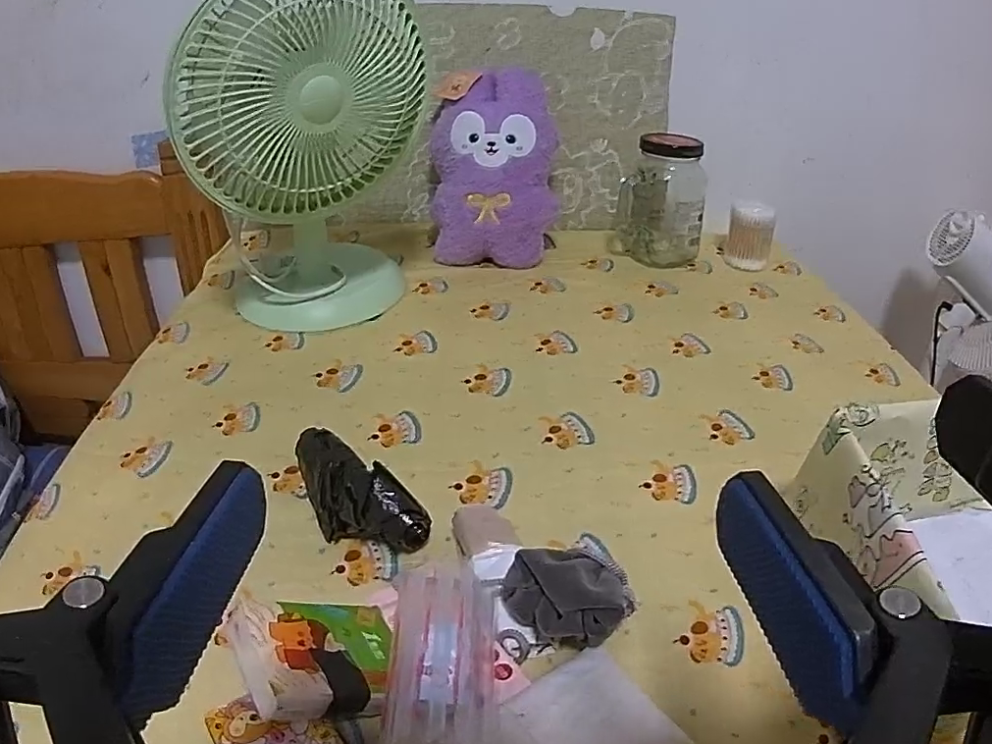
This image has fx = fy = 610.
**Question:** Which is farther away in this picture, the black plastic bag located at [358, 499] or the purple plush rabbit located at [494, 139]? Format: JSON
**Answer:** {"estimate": "purple plush rabbit"}

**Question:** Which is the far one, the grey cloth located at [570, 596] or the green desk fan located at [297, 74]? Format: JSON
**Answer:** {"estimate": "green desk fan"}

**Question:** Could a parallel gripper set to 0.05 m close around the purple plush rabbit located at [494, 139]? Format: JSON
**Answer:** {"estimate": false}

